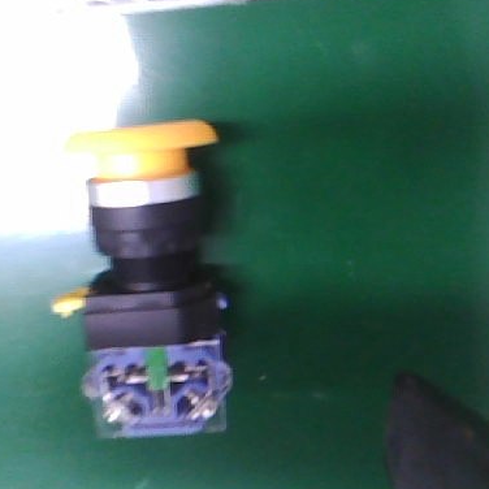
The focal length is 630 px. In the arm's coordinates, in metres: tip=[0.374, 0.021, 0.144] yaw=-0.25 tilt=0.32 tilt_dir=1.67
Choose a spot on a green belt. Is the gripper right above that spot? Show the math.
Green belt: pixel (381, 220)
Going straight down, the gripper lands at: (204, 360)
Offset right in the image ≈ 0.052 m
Offset up in the image ≈ 0.036 m
Image right, in the arm's axes = (cos(yaw), sin(yaw)) = (cos(-0.25), sin(-0.25)) = (0.969, -0.247)
Image up, in the arm's axes = (-sin(yaw), cos(yaw)) = (0.247, 0.969)
Move = offset right × image right + offset up × image up = 0.052 × (0.969, -0.247) + 0.036 × (0.247, 0.969) = (0.059, 0.022) m
Goal = tip + move = (0.374, 0.021) + (0.059, 0.022) = (0.433, 0.043) m
Length of the move = √(0.059² + 0.022²) = 0.063 m
Lined up (within 0.02 m)? 0.063 ≥ 0.02, so no
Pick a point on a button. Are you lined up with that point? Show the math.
Button: pixel (148, 298)
Going straight down, the gripper lands at: (204, 360)
Offset right in the image ≈ -0.013 m
Offset up in the image ≈ 0.018 m
Image right, in the arm's axes = (cos(yaw), sin(yaw)) = (cos(-0.25), sin(-0.25)) = (0.969, -0.247)
Image up, in the arm's axes = (-sin(yaw), cos(yaw)) = (0.247, 0.969)
Move = offset right × image right + offset up × image up = -0.013 × (0.969, -0.247) + 0.018 × (0.247, 0.969) = (-0.008, 0.021) m
Goal = tip + move = (0.374, 0.021) + (-0.008, 0.021) = (0.366, 0.042) m
Length of the move = √((-0.008)² + 0.021²) = 0.022 m
Lined up (within 0.02 m)? 0.022 ≥ 0.02, so no
